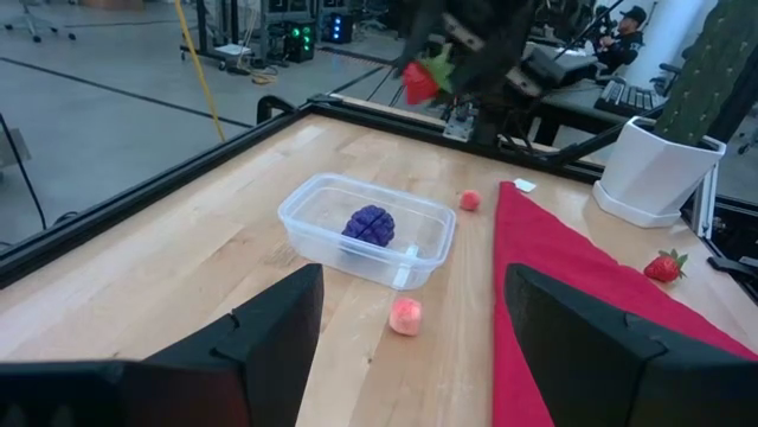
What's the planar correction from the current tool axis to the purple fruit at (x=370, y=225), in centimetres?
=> Left 2.4 cm, down 8.9 cm.
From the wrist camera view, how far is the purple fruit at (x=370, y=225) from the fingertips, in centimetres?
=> About 29.0 cm.
